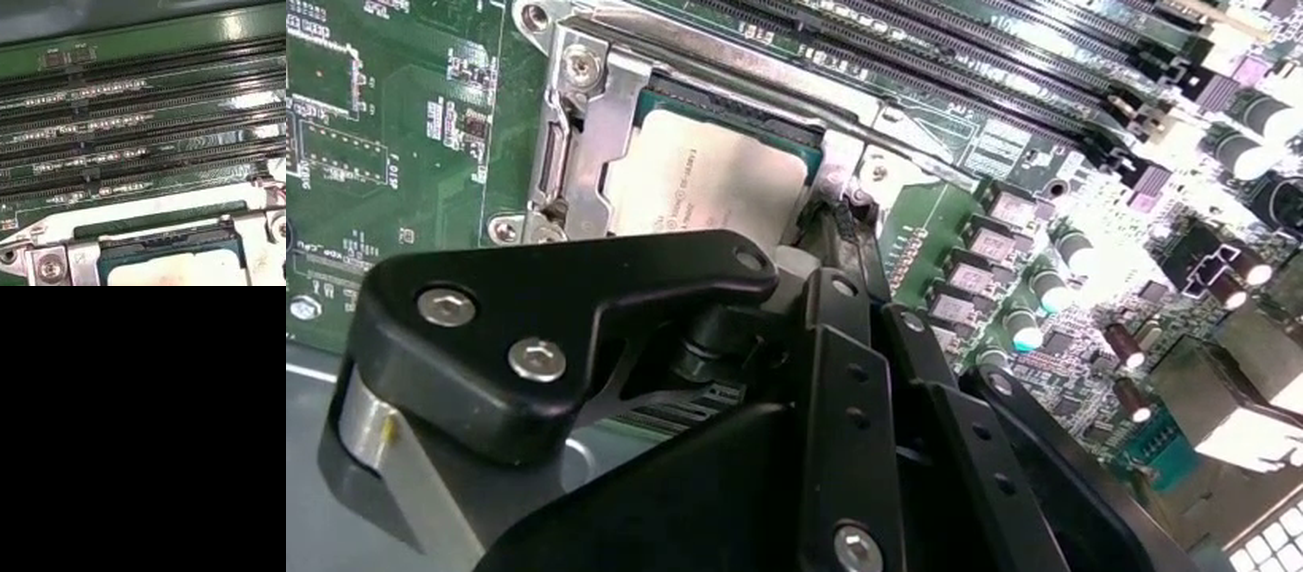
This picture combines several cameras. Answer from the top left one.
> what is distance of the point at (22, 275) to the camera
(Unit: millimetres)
166 mm
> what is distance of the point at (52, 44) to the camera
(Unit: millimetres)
168 mm
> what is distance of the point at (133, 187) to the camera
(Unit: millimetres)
171 mm
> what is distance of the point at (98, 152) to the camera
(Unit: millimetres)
170 mm
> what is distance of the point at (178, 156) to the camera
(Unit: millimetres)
174 mm
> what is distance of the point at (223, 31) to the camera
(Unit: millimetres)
176 mm
